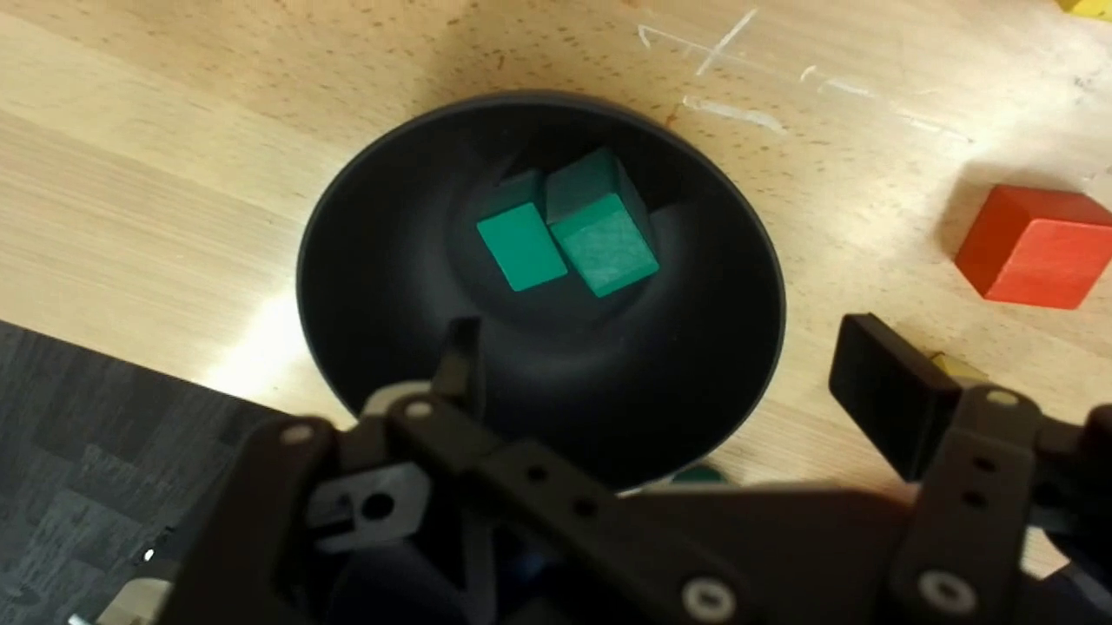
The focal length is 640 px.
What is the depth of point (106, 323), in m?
0.336
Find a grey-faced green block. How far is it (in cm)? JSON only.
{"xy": [596, 215], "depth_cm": 22.0}
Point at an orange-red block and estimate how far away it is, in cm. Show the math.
Pixel: (1032, 259)
Endpoints: (1028, 304), (1041, 190)
Apparent size = sqrt((1041 - 1028)**2 + (304 - 190)**2) = 115 px
True size ~ 4.3 cm
Distance from the camera = focal length * true size / apparent size = 640 * 4.3 / 115 = 23.9 cm
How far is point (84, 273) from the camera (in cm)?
32.0
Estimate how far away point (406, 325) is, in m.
0.277
